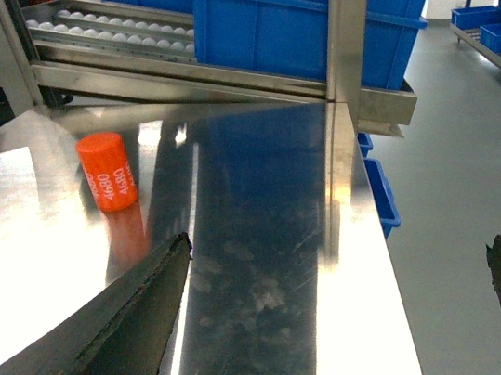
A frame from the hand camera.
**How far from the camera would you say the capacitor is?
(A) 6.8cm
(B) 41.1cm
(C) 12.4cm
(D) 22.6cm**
(B)

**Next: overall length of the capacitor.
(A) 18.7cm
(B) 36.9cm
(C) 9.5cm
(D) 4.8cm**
(C)

